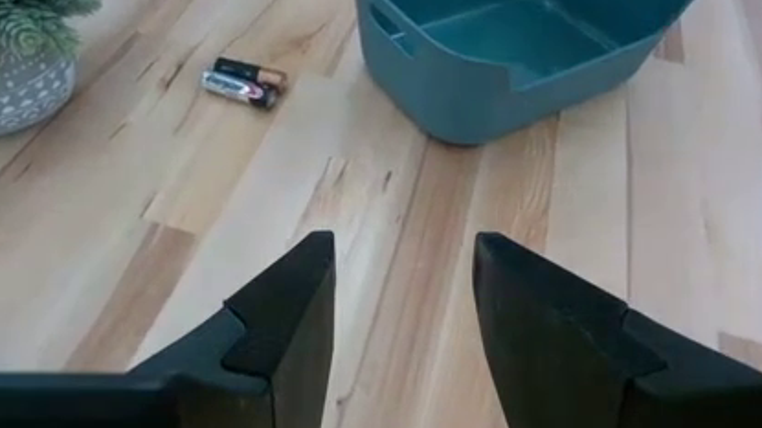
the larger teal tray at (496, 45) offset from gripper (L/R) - right: 10 centimetres
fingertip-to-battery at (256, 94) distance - 28 centimetres
